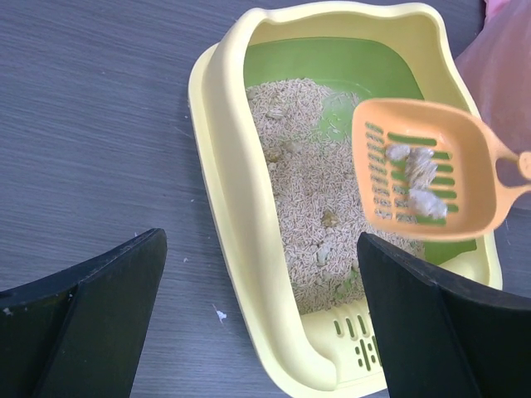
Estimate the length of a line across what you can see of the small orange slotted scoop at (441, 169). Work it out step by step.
Actual size: about 10.0 cm
Opposite edges: (441, 104), (441, 240)
Size in pixels = 240 - 104 = 136 px
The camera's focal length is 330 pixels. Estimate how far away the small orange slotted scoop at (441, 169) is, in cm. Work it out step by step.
Distance from the camera = focal length * actual size / size in pixels = 330 * 10.0 / 136 = 24.3 cm
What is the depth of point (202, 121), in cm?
29.4
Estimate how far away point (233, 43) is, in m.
0.243
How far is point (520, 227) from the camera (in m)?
0.476
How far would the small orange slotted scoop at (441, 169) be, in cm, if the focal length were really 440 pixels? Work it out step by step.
Distance from the camera = focal length * actual size / size in pixels = 440 * 10.0 / 136 = 32.4 cm
